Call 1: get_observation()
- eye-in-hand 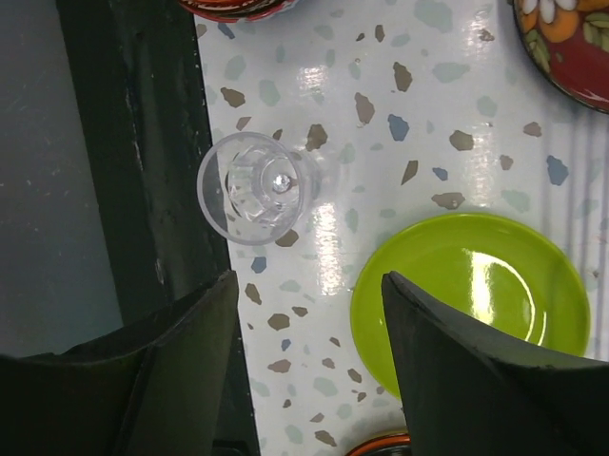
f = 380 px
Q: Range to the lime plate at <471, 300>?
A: 260mm
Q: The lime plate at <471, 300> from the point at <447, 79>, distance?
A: 149mm
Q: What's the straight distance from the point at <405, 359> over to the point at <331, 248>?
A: 171mm
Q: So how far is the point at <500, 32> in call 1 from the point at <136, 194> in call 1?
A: 284mm
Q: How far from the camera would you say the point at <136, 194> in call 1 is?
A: 303mm
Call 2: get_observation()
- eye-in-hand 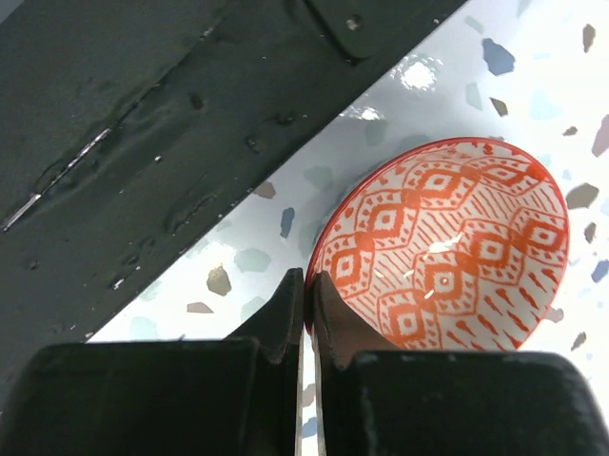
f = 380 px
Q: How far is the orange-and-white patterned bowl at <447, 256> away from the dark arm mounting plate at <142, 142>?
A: 152mm
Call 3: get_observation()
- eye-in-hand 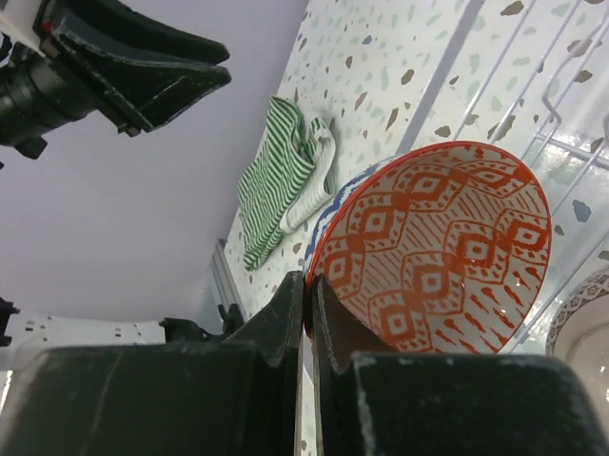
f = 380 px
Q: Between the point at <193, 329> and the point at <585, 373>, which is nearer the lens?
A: The point at <585, 373>
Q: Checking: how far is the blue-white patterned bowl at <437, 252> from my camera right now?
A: 191mm
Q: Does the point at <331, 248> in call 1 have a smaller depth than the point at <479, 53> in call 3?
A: Yes
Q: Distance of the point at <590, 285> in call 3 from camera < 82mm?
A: No
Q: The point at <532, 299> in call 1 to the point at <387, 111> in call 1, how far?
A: 159mm
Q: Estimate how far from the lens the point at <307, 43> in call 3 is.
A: 616mm
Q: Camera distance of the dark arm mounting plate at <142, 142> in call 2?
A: 162mm
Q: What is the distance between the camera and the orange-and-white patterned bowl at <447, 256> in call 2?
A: 186mm
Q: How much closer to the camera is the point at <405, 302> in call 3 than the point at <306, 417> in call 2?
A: 43mm
